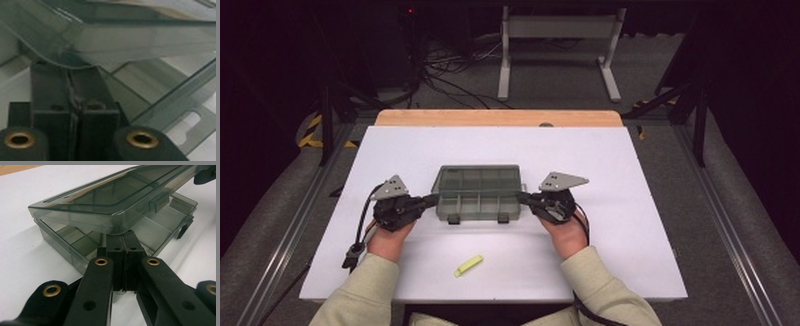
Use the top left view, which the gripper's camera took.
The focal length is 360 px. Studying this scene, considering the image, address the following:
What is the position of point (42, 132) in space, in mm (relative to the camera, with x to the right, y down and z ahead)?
(-14, 11, 77)

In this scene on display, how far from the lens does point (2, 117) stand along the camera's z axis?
0.426 ft

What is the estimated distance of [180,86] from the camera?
6.24 inches

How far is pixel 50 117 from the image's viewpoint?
78 millimetres

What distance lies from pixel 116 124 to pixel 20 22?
3.5 cm

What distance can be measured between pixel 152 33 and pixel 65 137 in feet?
0.141

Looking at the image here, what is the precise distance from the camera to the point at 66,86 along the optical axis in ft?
0.292

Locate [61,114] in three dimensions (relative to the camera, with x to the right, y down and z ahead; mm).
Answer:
(-10, 7, 78)

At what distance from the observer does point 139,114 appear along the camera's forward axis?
13.1 centimetres

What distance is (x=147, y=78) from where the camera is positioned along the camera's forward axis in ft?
0.686

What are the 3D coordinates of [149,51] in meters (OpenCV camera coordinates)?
(0.012, -0.009, 0.113)

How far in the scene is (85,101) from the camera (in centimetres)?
8.3

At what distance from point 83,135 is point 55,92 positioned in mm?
13

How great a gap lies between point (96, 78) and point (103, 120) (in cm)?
1.7

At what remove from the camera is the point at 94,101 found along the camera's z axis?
8.3 centimetres

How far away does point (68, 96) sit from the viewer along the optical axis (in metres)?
0.085
